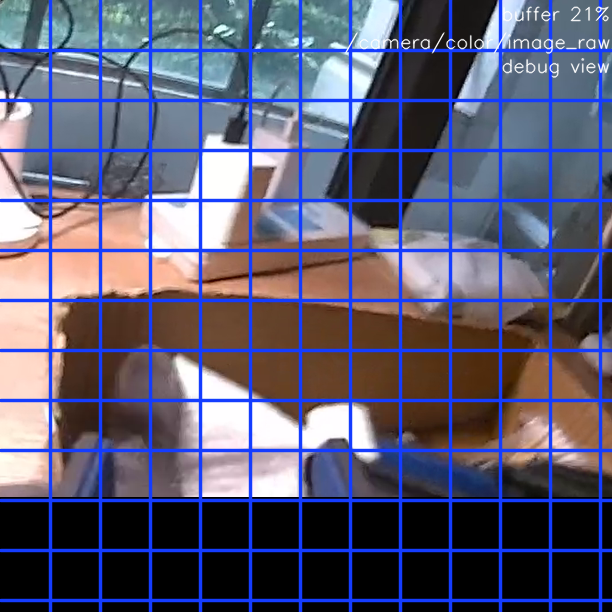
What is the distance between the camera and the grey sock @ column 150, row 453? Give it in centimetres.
About 14.6cm.

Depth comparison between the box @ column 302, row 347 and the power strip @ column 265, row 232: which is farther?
The power strip.

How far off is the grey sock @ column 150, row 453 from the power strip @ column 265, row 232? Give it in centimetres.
About 24.6cm.

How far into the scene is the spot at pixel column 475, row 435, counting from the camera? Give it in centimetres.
About 30.1cm.

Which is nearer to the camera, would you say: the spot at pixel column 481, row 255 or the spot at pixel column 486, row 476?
The spot at pixel column 486, row 476.

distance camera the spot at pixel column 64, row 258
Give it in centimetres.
About 30.2cm.

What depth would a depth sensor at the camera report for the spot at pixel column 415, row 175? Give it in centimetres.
About 59.0cm.

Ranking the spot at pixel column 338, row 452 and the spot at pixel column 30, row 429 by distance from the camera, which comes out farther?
The spot at pixel column 30, row 429.

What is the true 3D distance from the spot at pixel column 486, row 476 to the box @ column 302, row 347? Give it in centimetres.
About 10.0cm.

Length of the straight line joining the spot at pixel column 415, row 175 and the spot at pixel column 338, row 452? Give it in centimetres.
About 50.8cm.

